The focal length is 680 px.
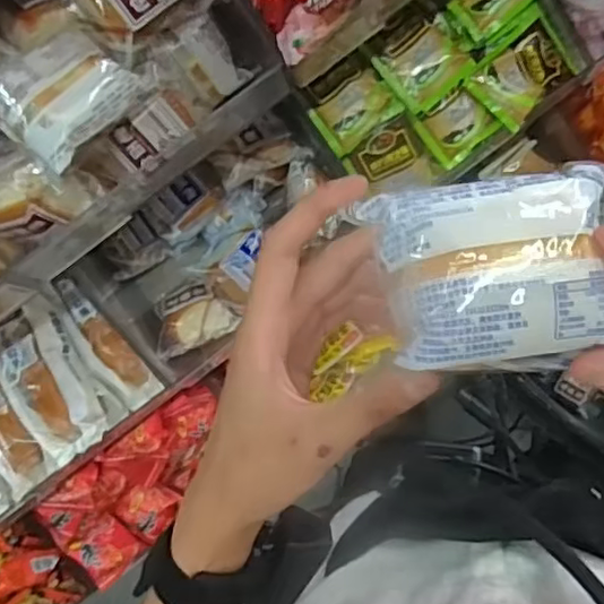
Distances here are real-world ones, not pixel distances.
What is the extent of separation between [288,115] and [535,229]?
1.778 feet

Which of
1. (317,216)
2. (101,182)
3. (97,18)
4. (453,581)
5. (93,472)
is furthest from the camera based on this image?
(93,472)

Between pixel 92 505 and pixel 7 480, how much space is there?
0.534 ft

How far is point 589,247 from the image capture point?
276mm

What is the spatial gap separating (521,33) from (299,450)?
609 mm

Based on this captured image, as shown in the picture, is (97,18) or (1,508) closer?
(97,18)

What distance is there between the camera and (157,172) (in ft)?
2.036

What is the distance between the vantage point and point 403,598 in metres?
0.456

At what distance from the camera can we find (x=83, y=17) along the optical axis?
1.867 ft

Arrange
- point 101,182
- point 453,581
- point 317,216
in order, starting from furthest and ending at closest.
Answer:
1. point 101,182
2. point 453,581
3. point 317,216

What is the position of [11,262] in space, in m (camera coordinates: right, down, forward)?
(-0.257, -0.035, 0.622)

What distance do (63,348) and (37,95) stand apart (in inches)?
14.08

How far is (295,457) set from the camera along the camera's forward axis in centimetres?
31.1

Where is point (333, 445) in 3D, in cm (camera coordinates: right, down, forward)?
(1.4, 6.4, 30.7)

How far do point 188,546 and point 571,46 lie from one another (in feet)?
2.229

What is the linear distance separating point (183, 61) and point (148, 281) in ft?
1.287

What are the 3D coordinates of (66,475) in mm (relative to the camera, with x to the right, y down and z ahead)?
(-294, 217, 881)

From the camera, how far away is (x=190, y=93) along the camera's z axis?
642 millimetres

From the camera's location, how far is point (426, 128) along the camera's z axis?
74.8cm

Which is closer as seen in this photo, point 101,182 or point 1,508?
point 101,182

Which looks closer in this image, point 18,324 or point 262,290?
point 262,290

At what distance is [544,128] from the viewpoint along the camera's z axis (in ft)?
3.136

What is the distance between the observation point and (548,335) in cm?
27.1
